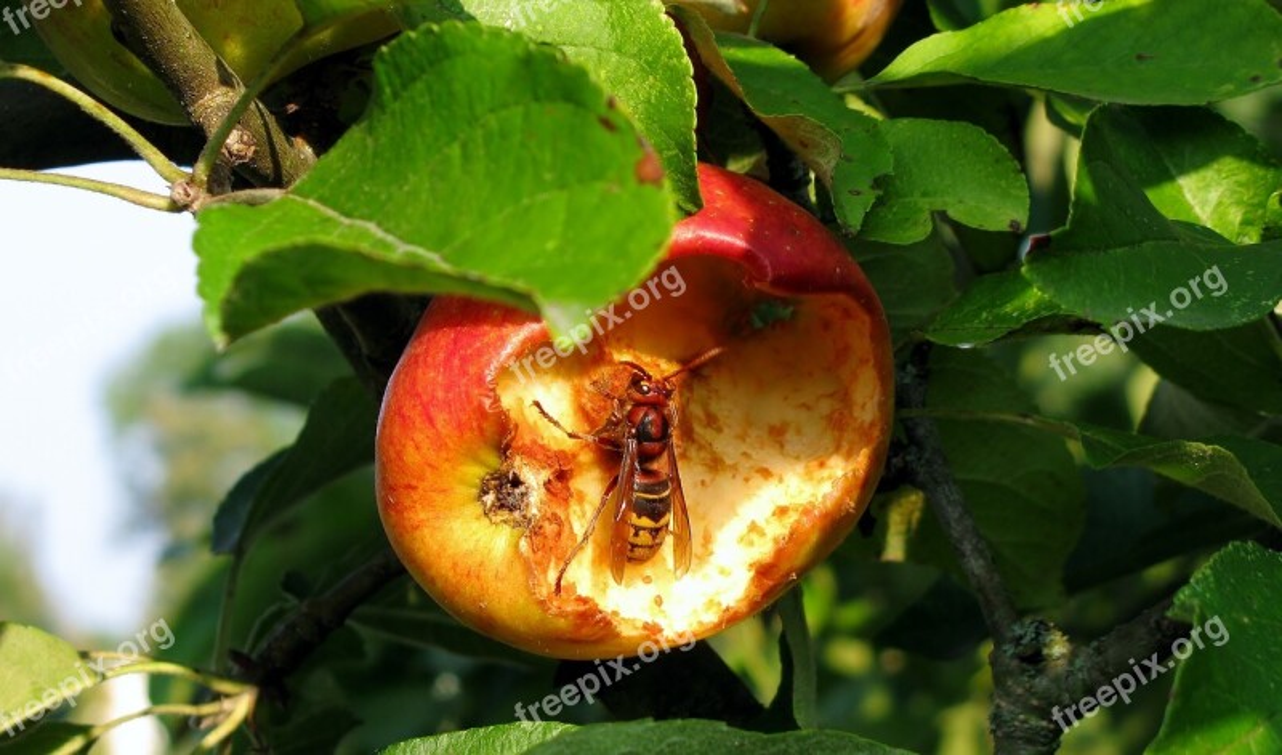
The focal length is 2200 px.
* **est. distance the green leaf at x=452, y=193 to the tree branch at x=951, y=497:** 12.2 cm
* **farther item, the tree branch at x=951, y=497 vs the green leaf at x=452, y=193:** the tree branch
